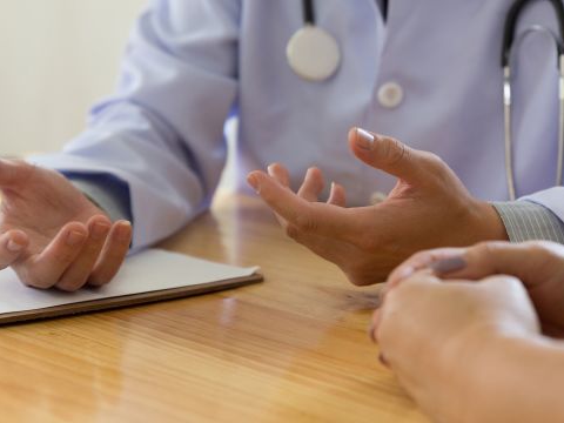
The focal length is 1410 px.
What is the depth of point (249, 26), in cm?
115.5
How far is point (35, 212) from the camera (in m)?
0.889
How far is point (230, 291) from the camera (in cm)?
85.3
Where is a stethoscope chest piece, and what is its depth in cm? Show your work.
Location: (313, 53)
Edges: (296, 32), (330, 75)
Apparent span = √((330 - 296)² + (75 - 32)²) = 55 px
Real span ≈ 4.4 cm
Distance from the camera = focal length × real span / apparent span = 1410 × 4.4 / 55 = 112.8 cm
